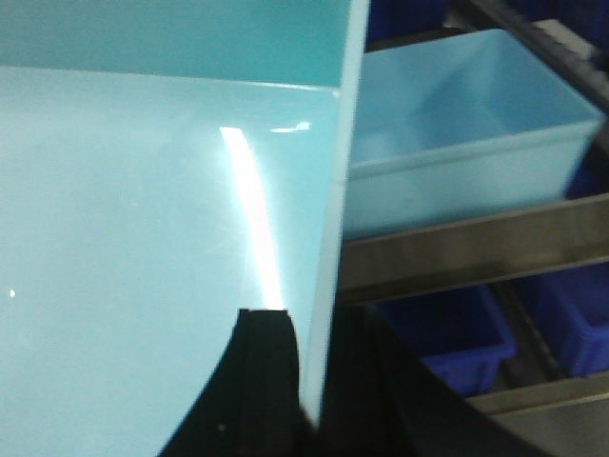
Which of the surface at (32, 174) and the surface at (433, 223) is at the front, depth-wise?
The surface at (32, 174) is closest.
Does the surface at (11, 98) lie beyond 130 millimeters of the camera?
Yes
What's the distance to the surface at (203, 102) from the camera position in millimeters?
The camera is 236 millimeters from the surface at (203, 102).
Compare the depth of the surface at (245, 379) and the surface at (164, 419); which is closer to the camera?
The surface at (245, 379), it seems.
